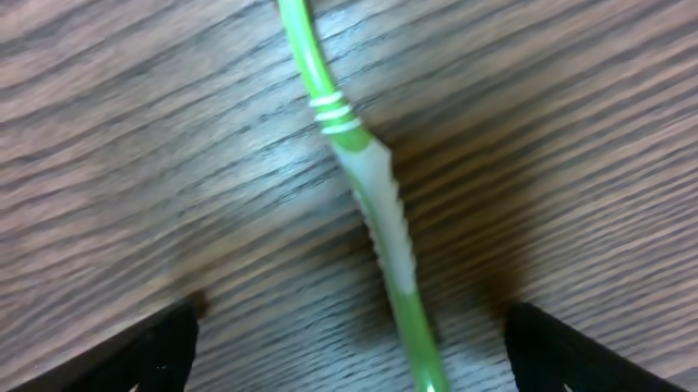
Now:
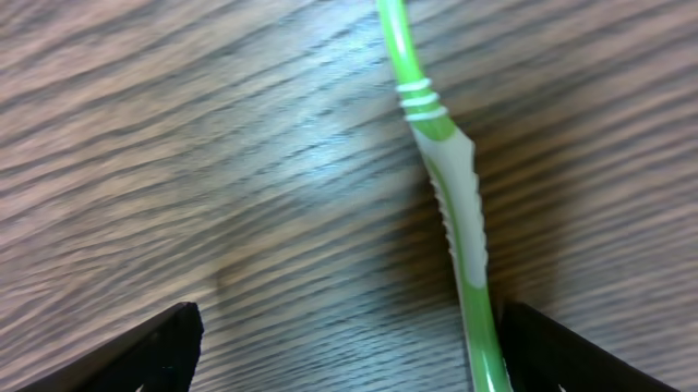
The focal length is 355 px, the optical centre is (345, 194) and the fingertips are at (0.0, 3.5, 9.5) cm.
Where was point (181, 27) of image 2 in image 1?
[88, 47]
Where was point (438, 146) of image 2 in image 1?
[356, 157]
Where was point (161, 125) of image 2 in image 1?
[73, 150]
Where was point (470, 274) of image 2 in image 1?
[399, 282]
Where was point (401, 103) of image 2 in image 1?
[315, 118]
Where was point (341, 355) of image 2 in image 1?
[316, 359]
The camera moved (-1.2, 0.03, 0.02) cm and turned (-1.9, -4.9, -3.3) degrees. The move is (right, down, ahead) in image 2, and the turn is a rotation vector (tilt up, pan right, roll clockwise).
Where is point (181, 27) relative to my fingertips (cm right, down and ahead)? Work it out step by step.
Match in image 1: (88, 47)
Lens distortion: small
Without the rotation = (88, 47) rotated by (1.9, 4.9, 3.3) degrees = (137, 28)
Parallax in x = 137 − 181 = -44 px
Pixels from centre = 137 − 345 = -208 px
Depth = (focal length × move right − pixels from centre × move ahead) ÷ parallax = (355 × (-1.2) − (-208) × 0.02) ÷ (-44) = (-426 − (-4.16)) ÷ (-44) = -421.84 ÷ (-44) = 9.6 cm
Right of the camera = (x − centre x) × depth ÷ focal length = (181 − 345) × 9.6 ÷ 355 = -4.4 cm
Down from the camera = (y − centre y) × depth ÷ focal length = (27 − 194) × 9.6 ÷ 355 = -4.5 cm
Offset = (right, down, depth) − fingertips = (-4.4, -4.5, 9.6) − (0.0, 3.5, 9.5) = (-4.4, -8.0, 0.1) cm
Would the fingertips close on that exact spot? no
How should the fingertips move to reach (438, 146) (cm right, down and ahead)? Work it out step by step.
Match in image 1: (356, 157)
Lens distortion: small
Without the rotation = (356, 157) rotated by (1.9, 4.9, 3.3) degrees = (389, 146)
Parallax in x = 389 − 438 = -49 px
Pixels from centre = 389 − 345 = 44 px
Depth = (focal length × move right − pixels from centre × move ahead) ÷ parallax = (355 × (-1.2) − 44 × 0.02) ÷ (-49) = (-426 − 0.88) ÷ (-49) = -426.88 ÷ (-49) = 8.7 cm
Right of the camera = (x − centre x) × depth ÷ focal length = (438 − 345) × 8.7 ÷ 355 = 2.3 cm
Down from the camera = (y − centre y) × depth ÷ focal length = (146 − 194) × 8.7 ÷ 355 = -1.2 cm
Offset = (right, down, depth) − fingertips = (2.3, -1.2, 8.7) − (0.0, 3.5, 9.5) = (2.3, -4.7, -0.8) cm
Would the fingertips close on that exact spot? no
